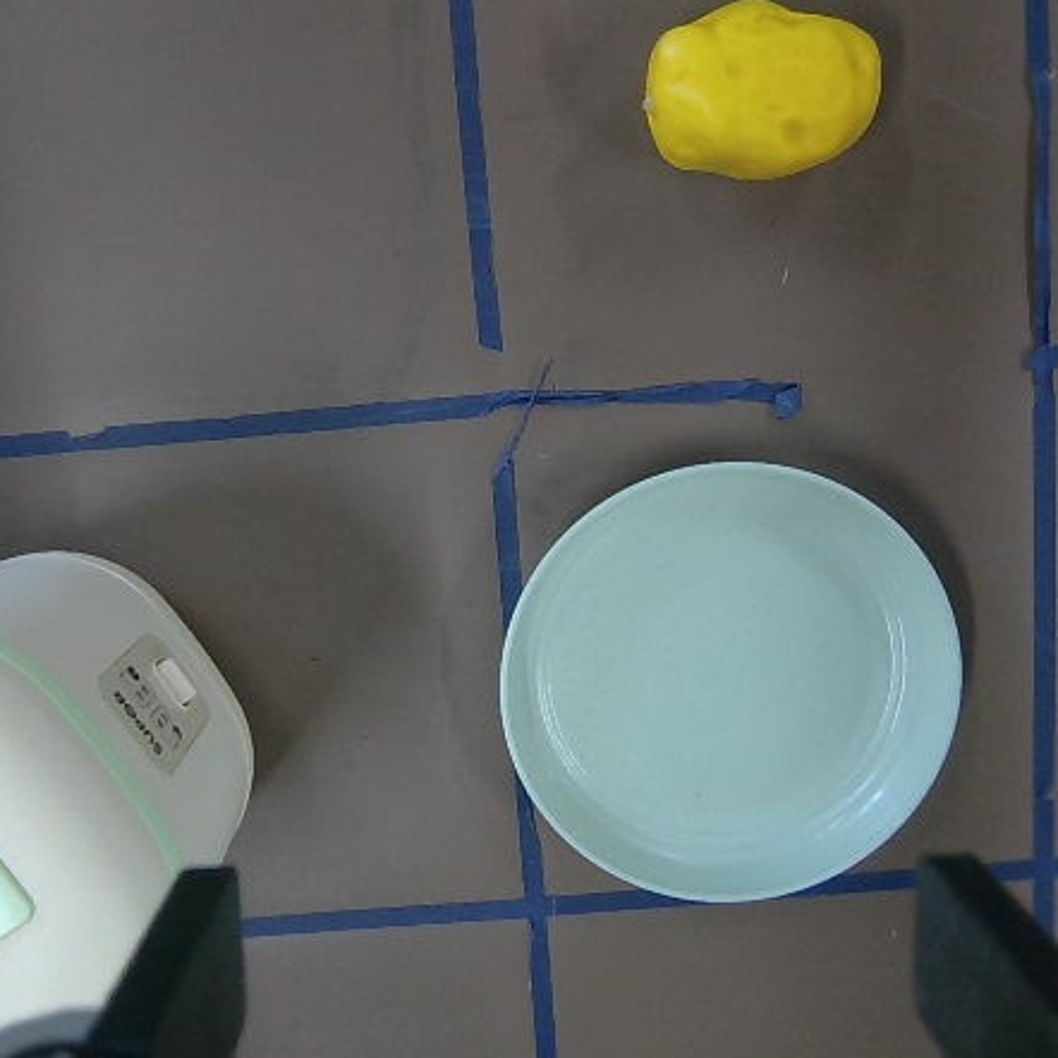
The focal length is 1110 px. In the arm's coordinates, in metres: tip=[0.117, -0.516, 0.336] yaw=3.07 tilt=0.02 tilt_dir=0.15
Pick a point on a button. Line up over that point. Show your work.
Button: at (166, 669)
Going straight down, the gripper lands at: (536, 538)
Error right in the picture ≈ -0.146 m
Error up in the picture ≈ -0.040 m
Picture right, in the arm's axes = (cos(yaw), sin(yaw)) = (cos(3.07), sin(3.07)) = (-0.997, 0.072)
Picture up, in the arm's axes = (-sin(yaw), cos(yaw)) = (-0.072, -0.997)
Move = error right × picture right + error up × picture up = -0.146 × (-0.997, 0.072) + (-0.040) × (-0.072, -0.997) = (0.148, 0.029) m
Goal = tip + move = (0.117, -0.516) + (0.148, 0.029) = (0.265, -0.487) m
Distance to move = √(0.148² + 0.029²) = 0.151 m
Lined up already (within 0.02 m)? 0.151 ≥ 0.02, so no
